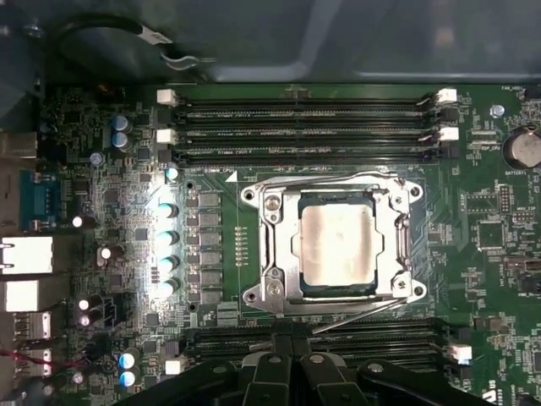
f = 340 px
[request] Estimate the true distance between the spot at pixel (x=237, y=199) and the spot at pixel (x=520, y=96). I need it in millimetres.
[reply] Roughly 180 millimetres.
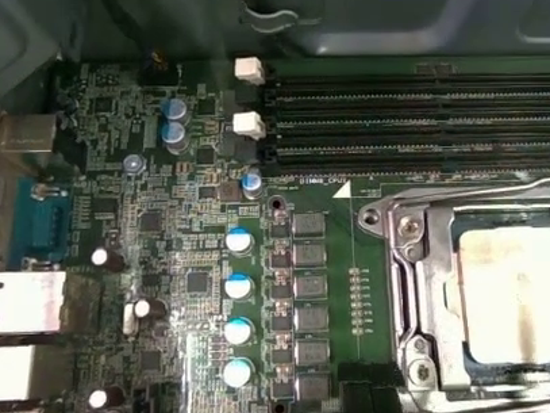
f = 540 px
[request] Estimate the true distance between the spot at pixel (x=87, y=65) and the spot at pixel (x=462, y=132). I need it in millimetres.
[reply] Roughly 143 millimetres.
